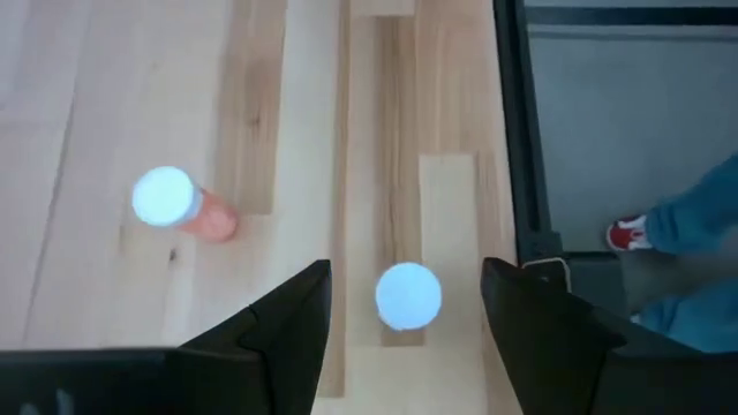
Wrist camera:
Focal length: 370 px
Input: Is point (630,333) in front of point (486,110), as seen from the camera?
Output: Yes
Input: If you stretched a string from point (74,274) straight to point (140,136), how long would it be? In cm, please. Round it. Just the number.
Output: 9
Input: Distance from point (607,61) to point (366,90)? In cm, please. Round it. Just the number.
Output: 127
Input: What's the straight distance from point (486,110) over to point (630,333)? In cm, please. Round it. Just the number.
Output: 20
Input: I need to know: is point (607,61) nearer the camera than point (140,136) is?
Output: No
Input: distance camera point (74,274)
In cm, please. Round it. Just the number.
Output: 21
